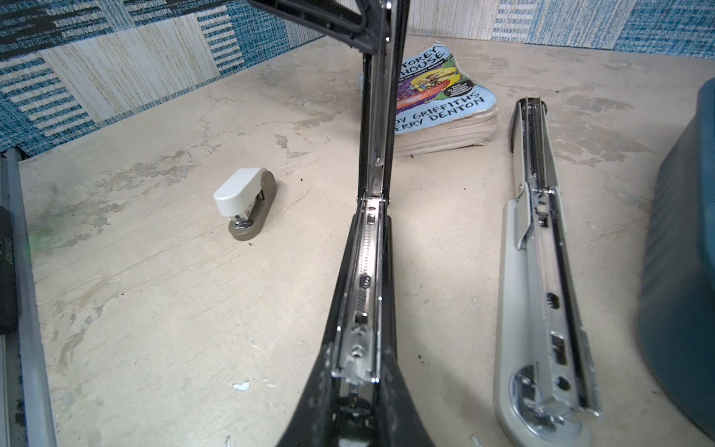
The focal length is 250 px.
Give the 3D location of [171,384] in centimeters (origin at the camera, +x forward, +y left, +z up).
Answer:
(14.8, 10.7, -9.1)

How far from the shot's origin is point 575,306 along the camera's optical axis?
12.2 centimetres

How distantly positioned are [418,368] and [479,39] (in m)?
0.631

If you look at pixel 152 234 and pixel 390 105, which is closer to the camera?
pixel 390 105

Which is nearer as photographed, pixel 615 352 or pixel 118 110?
pixel 615 352

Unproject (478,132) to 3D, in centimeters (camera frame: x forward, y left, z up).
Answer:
(25.5, -12.6, 8.3)

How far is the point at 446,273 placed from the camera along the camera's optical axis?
174 millimetres

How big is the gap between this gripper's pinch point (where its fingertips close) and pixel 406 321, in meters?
0.071

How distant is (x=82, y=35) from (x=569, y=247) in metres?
0.717

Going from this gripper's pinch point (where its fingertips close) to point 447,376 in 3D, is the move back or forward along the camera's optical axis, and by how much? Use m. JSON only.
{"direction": "forward", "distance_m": 0.040}

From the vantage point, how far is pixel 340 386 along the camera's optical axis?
0.075 metres

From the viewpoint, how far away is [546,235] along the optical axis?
15.3 centimetres

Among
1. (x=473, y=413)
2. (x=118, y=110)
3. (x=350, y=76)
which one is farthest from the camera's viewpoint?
(x=118, y=110)

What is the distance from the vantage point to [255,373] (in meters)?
0.146

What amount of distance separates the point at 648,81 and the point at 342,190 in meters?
0.411

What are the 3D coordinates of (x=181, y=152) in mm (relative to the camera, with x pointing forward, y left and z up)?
(334, 229, 84)

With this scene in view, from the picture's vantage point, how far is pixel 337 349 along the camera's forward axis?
8.7cm

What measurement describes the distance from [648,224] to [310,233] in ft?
0.826

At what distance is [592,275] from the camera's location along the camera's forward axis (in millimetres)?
161

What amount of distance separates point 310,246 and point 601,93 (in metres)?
0.392

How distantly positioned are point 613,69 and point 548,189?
1.096 ft

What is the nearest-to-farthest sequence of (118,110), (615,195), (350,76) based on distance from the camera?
(615,195)
(350,76)
(118,110)

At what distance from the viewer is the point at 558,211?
0.533 feet

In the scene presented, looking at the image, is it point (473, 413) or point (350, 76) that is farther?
point (350, 76)

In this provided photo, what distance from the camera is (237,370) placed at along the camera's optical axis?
0.488 ft

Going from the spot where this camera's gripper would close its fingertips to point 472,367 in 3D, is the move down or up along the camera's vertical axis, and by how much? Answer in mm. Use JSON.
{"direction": "down", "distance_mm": 24}

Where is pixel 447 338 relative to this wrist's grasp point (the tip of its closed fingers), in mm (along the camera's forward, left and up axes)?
(52, -56, -14)
